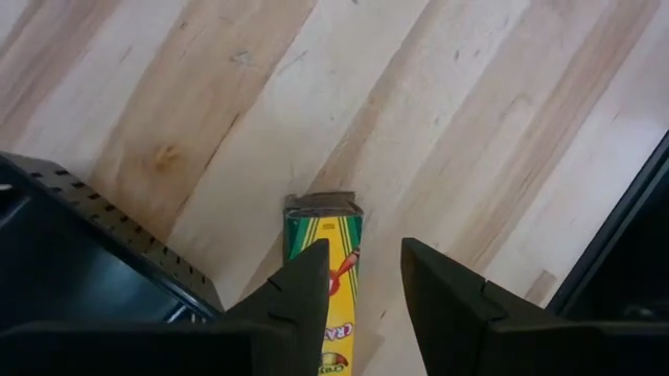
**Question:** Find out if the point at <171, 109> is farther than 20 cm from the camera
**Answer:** No

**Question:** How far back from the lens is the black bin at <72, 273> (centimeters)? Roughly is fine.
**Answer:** 14 cm

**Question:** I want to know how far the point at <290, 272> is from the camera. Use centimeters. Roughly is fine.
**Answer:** 8 cm

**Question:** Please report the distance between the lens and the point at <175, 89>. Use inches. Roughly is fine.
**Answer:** 5 in

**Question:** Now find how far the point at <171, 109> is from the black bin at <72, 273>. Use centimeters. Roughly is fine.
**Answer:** 8 cm

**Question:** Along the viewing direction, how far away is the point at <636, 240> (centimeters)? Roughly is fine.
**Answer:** 23 cm

